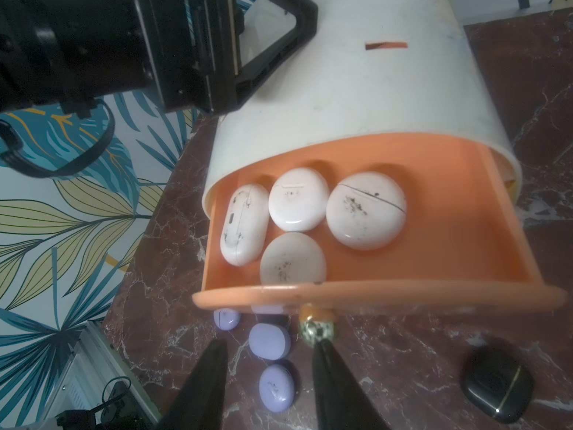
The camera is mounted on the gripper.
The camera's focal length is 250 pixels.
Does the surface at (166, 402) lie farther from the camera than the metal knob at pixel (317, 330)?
yes
